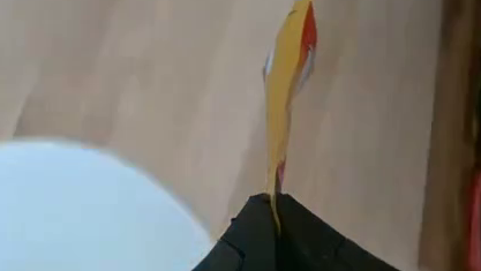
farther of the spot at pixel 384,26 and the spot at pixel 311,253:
the spot at pixel 384,26
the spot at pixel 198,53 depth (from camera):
299 millimetres
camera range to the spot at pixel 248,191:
285 millimetres
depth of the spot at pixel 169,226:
283 millimetres
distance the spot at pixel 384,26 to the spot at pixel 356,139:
92 millimetres
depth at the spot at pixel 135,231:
283 millimetres
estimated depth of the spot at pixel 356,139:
286 millimetres
